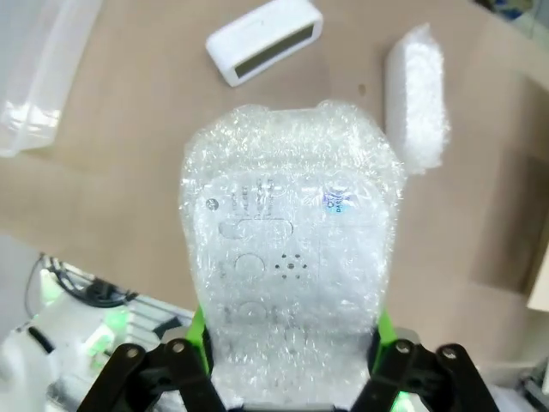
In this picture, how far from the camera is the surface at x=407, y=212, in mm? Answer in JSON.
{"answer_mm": 397}
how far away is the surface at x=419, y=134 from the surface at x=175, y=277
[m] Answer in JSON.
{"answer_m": 0.360}
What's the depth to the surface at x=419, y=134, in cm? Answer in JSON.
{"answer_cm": 30.9}
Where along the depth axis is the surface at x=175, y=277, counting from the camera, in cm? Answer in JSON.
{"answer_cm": 41.2}
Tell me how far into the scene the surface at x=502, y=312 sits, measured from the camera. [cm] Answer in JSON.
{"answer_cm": 41.2}
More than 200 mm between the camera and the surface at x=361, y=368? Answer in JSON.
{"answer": false}
